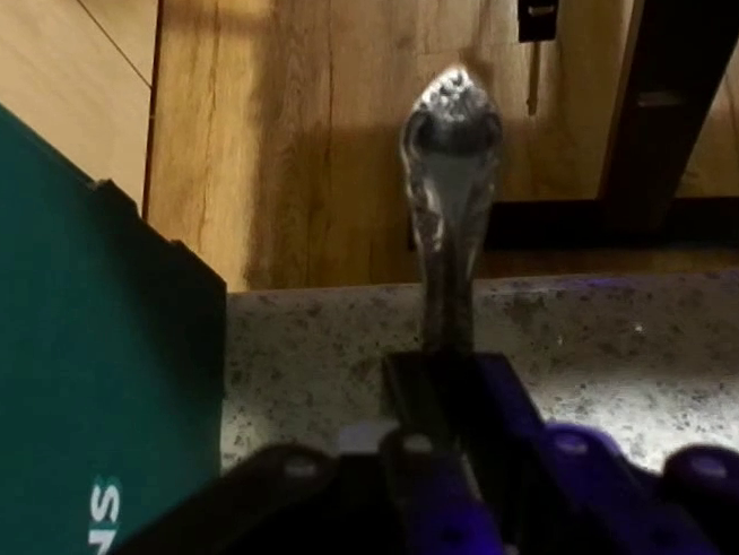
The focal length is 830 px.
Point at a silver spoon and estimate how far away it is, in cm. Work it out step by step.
Location: (451, 174)
Edges: (407, 204), (490, 211)
Size in the image = √((490 − 407)² + (211 − 204)²) = 83 px
Real size ≈ 1.7 cm
Distance from the camera = focal length × real size ÷ size in the image = 830 × 1.7 ÷ 83 = 17.0 cm
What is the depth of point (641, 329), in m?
0.362
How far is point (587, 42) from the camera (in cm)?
128.0
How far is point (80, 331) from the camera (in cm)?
26.7
